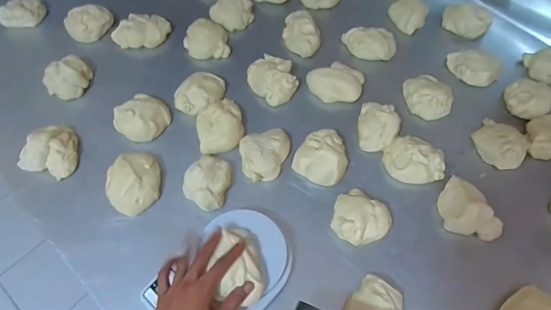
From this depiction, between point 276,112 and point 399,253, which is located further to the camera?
point 276,112

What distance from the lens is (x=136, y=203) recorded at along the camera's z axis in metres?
0.64

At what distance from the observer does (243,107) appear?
0.78 meters

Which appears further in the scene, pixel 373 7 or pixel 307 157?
pixel 373 7

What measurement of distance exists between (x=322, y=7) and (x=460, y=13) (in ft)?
1.03

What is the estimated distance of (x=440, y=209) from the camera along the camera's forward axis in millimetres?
656

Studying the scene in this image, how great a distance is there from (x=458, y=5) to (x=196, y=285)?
2.726 feet

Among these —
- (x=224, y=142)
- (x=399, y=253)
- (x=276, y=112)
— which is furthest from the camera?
(x=276, y=112)

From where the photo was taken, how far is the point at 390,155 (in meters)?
0.70

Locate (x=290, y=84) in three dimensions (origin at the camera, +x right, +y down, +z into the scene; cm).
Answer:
(2.9, -14.1, 76.3)

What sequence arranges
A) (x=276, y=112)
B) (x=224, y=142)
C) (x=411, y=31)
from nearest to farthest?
1. (x=224, y=142)
2. (x=276, y=112)
3. (x=411, y=31)

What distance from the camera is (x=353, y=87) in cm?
76.8

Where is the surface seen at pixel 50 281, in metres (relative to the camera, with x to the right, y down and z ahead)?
(-0.890, 0.500, 1.509)

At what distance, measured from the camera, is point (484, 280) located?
609mm

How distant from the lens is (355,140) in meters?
0.73

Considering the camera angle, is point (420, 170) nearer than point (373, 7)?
Yes

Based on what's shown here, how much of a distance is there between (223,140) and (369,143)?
270 mm

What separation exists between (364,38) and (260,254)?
51.8 cm

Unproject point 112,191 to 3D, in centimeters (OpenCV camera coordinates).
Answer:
(-27.4, 6.1, 64.1)

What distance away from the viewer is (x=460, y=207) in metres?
0.61

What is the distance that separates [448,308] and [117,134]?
639mm

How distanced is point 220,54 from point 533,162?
662 millimetres

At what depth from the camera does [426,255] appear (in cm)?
62.7
